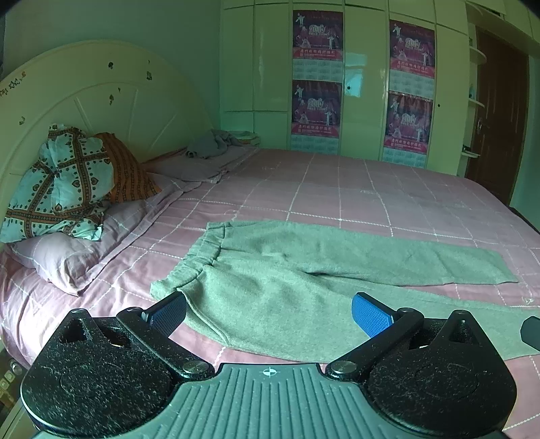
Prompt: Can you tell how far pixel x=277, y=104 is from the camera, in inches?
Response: 71 inches

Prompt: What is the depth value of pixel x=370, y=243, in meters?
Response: 0.60 meters

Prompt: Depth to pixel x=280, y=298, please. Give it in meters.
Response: 0.43 meters

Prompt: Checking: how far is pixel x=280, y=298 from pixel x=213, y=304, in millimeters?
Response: 119 millimeters

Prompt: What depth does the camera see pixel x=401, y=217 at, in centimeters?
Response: 72 centimeters

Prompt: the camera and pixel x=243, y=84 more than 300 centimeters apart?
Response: no

